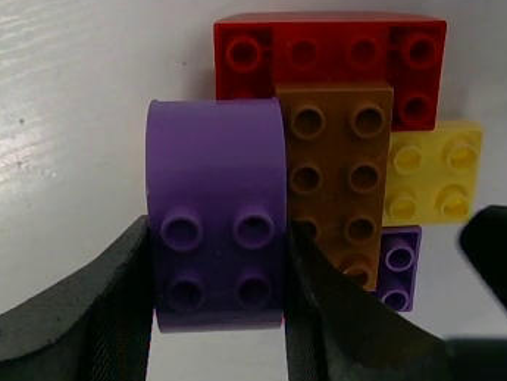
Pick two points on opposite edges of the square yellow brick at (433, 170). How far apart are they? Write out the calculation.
Actual size ≈ 3.0 cm
Edges: (428, 223), (438, 122)
Size in the image = √((438 - 428)² + (223 - 122)²) = 101 px
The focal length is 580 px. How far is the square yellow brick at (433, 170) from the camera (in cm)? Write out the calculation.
Depth = focal length · actual size / size in the image = 580 · 3.0 / 101 = 17.2 cm
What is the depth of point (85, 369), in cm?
7.8
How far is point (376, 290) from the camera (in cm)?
17.5
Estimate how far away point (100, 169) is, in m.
0.18
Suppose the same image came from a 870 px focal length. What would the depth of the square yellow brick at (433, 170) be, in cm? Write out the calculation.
Depth = focal length · actual size / size in the image = 870 · 3.0 / 101 = 25.8 cm
